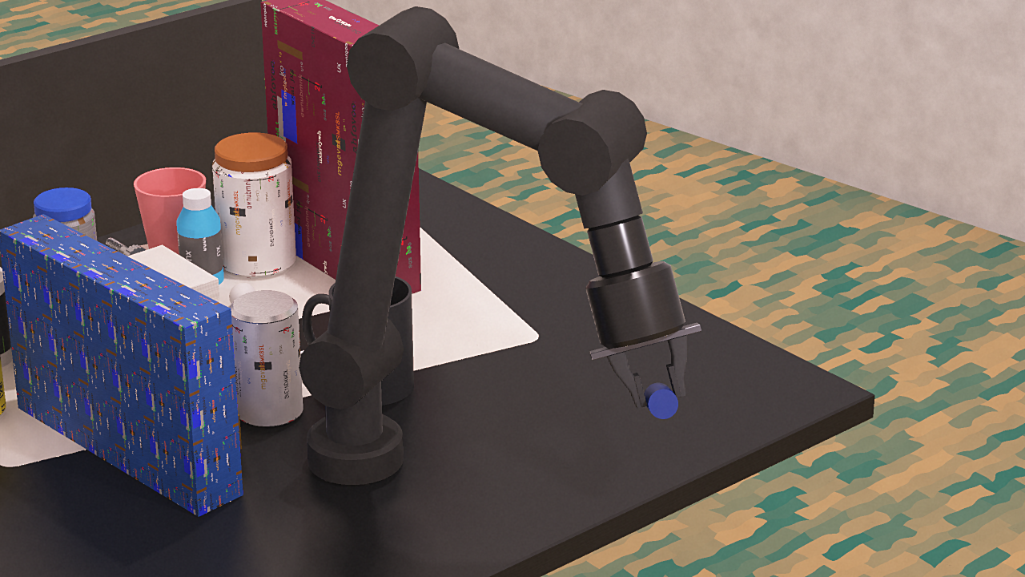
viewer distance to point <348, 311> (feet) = 6.8
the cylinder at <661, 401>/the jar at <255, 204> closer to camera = cylinder
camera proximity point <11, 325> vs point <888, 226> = point <11, 325>
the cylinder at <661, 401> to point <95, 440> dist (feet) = 1.9
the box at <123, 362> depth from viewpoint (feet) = 6.9
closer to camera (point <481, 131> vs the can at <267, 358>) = can at <267, 358>
